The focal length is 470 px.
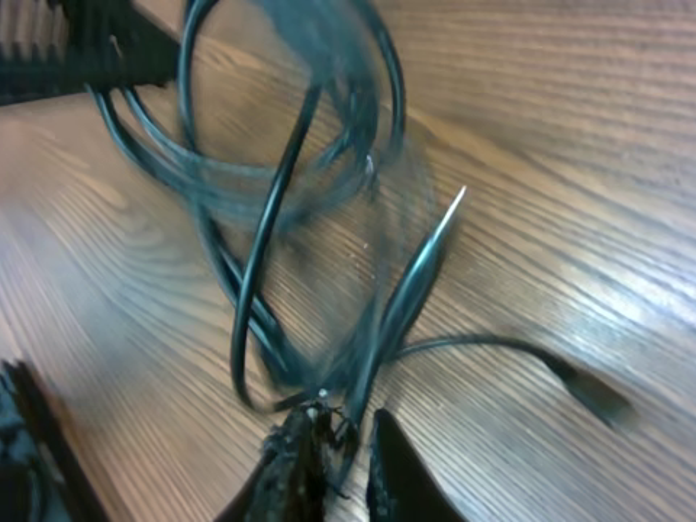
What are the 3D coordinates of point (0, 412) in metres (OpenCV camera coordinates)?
(-0.309, 0.135, 0.419)

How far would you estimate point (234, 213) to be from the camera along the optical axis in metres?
0.34

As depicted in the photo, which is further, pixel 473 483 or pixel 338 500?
pixel 338 500

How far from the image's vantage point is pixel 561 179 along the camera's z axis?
223 mm

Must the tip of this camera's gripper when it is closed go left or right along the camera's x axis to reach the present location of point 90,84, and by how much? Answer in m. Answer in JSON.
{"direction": "left", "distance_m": 0.083}

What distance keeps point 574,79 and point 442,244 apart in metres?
0.10

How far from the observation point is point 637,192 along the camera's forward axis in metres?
0.20

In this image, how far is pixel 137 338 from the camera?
1.247 ft

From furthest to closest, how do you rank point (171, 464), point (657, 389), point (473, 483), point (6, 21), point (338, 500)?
point (171, 464) > point (338, 500) > point (473, 483) > point (657, 389) > point (6, 21)

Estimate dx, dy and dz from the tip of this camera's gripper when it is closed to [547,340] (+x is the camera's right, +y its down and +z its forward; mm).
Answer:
(91, 2, 119)

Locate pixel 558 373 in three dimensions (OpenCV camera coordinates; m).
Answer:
(0.094, 0.050, 0.209)

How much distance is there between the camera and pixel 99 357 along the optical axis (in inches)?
15.93

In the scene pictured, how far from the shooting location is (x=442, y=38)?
273 mm

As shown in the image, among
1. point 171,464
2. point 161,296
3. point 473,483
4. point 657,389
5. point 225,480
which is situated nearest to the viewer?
point 657,389

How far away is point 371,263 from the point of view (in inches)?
10.59

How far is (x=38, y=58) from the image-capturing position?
0.458ft

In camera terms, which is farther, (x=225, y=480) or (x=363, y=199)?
(x=225, y=480)

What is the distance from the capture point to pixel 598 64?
0.22 meters

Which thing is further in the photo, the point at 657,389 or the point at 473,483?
the point at 473,483

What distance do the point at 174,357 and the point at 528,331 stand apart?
0.25m

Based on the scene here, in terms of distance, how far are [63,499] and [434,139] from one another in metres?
0.37

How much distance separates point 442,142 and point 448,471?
17.2 centimetres

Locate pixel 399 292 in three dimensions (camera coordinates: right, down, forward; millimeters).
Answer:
(28, 17, 257)

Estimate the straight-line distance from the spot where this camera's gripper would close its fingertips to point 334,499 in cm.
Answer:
19.1

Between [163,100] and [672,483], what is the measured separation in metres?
0.44

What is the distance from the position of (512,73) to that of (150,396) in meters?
0.33

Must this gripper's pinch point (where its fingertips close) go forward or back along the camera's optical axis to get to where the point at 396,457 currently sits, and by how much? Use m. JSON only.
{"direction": "back", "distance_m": 0.025}
